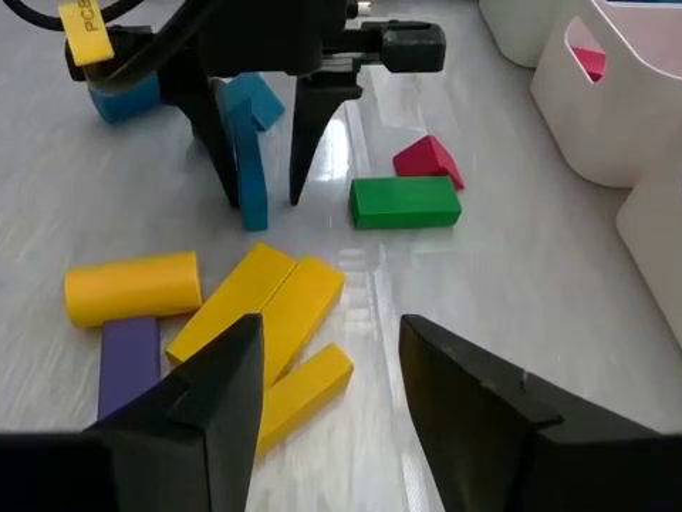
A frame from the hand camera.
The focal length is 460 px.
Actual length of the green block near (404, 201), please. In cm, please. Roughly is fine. 6
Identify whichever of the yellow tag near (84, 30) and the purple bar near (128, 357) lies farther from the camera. purple bar
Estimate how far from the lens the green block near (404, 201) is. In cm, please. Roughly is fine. 27
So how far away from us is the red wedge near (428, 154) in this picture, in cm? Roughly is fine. 29
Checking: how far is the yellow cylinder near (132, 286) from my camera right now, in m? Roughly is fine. 0.21
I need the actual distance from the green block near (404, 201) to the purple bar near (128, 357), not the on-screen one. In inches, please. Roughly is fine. 7
